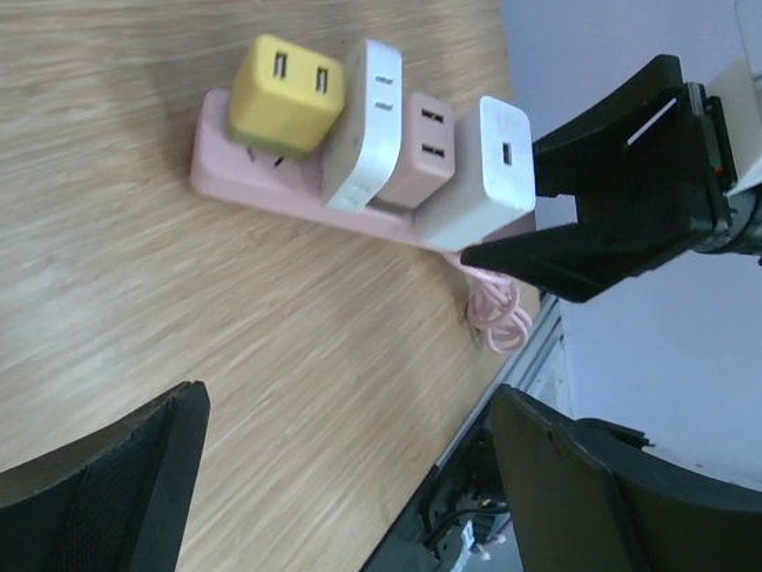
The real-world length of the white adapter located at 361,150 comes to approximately 7.0 cm.
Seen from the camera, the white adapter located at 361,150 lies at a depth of 21.3 cm.
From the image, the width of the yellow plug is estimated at 4.2 cm.
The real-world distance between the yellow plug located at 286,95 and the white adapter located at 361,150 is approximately 3.6 cm.
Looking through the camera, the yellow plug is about 21.2 cm away.
